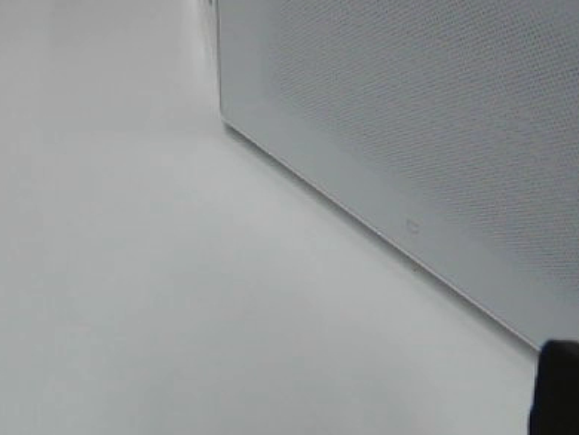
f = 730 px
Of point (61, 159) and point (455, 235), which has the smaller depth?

Point (455, 235).

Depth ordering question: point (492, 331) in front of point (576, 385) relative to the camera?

No.

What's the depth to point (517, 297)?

15.7 inches.

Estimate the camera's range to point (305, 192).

19.5 inches.

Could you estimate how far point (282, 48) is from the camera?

17.0 inches.

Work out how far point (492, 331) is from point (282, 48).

8.0 inches.

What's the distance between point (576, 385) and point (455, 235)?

11.9 inches.

